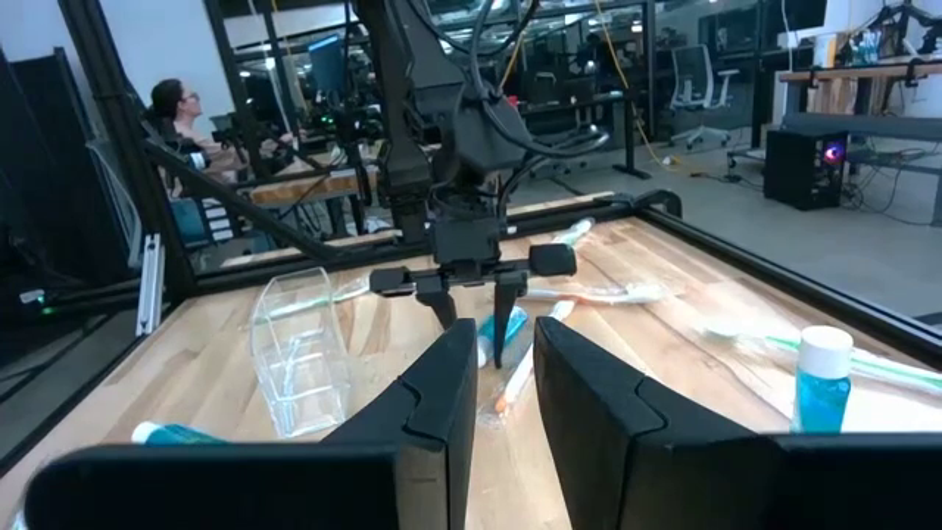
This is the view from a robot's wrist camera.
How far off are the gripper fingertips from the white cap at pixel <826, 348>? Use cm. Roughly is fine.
22 cm
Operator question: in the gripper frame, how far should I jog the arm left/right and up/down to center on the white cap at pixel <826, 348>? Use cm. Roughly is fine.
right 17 cm and down 7 cm
